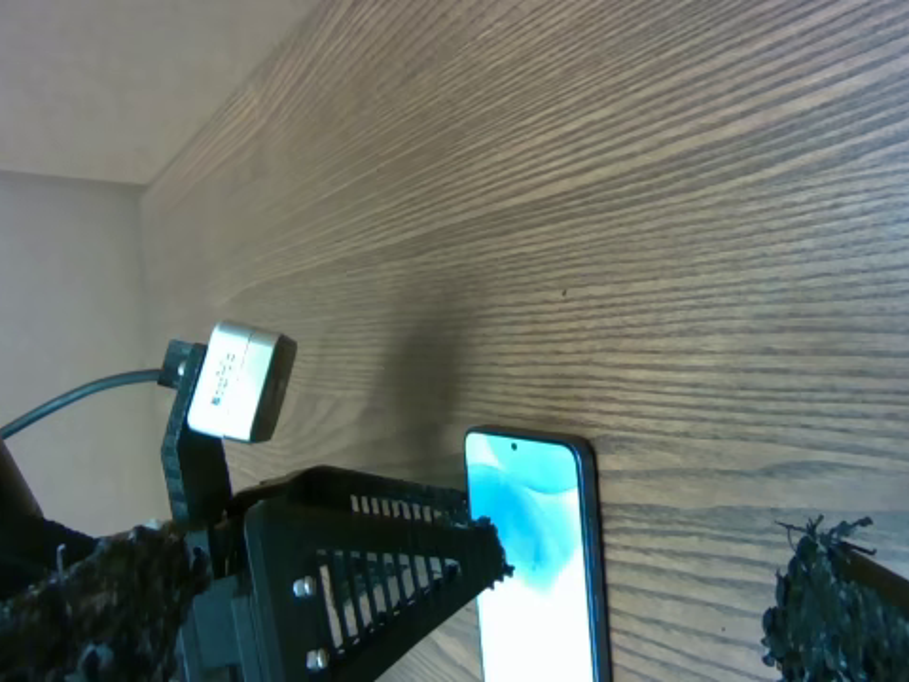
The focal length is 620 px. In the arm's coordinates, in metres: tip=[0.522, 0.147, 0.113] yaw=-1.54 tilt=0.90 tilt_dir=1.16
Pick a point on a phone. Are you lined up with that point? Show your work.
Phone: at (542, 612)
Where the gripper would land if it went straight down: (812, 439)
Offset right in the picture ≈ -0.100 m
Offset up in the picture ≈ -0.092 m
Picture right, in the arm's axes = (cos(yaw), sin(yaw)) = (cos(-1.54), sin(-1.54)) = (0.031, -1.000)
Picture up, in the arm's axes = (-sin(yaw), cos(yaw)) = (1.000, 0.031)
Move = offset right × picture right + offset up × picture up = -0.100 × (0.031, -1.000) + (-0.092) × (1.000, 0.031) = (-0.095, 0.097) m
New position = tip + move = (0.522, 0.147) + (-0.095, 0.097) = (0.427, 0.244) m
Distance to move = √((-0.095)² + 0.097²) = 0.136 m
Lined up (within 0.02 m)? 0.136 ≥ 0.02, so no
